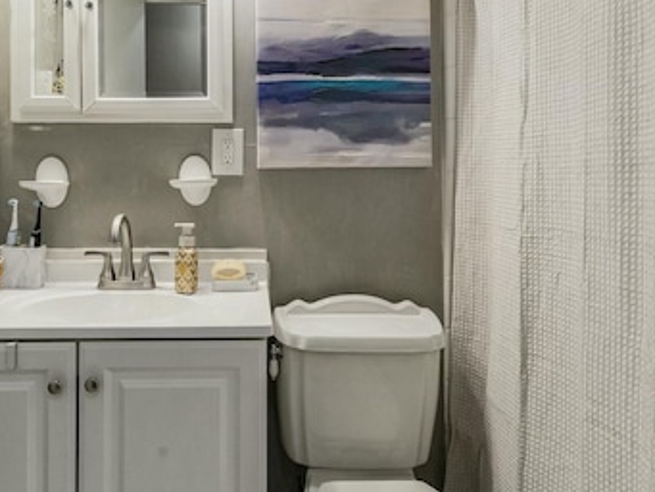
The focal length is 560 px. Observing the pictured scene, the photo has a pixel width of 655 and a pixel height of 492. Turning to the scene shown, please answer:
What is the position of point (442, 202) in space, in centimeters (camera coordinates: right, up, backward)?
(35, 14, -176)

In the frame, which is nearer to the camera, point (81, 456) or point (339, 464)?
point (81, 456)

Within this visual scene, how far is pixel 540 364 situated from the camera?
1.27 metres

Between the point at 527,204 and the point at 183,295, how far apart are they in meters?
0.92

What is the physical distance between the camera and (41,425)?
1172 mm

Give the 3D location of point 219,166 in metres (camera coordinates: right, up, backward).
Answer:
(-0.33, 0.24, -1.64)

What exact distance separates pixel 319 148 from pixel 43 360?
36.9 inches

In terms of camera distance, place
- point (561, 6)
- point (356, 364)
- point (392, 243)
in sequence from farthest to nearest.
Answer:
point (392, 243), point (356, 364), point (561, 6)

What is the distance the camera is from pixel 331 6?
1.62 meters

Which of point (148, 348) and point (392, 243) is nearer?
point (148, 348)

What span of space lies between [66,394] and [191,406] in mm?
266

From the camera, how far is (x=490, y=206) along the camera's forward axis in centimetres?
151

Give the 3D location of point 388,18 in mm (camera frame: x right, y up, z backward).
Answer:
(181, 692, -1650)

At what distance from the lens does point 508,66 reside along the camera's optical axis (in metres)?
1.36

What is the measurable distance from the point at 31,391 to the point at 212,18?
1.10 metres

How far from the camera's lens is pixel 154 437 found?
1.21 meters

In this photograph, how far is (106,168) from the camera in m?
1.61

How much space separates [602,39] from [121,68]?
1.24m

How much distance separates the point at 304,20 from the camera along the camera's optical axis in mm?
1610

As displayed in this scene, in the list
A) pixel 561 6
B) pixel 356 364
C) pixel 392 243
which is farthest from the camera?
pixel 392 243

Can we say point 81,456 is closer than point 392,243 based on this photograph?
Yes

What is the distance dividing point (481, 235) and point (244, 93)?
31.4 inches

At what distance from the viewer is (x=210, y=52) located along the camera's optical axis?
5.18 ft
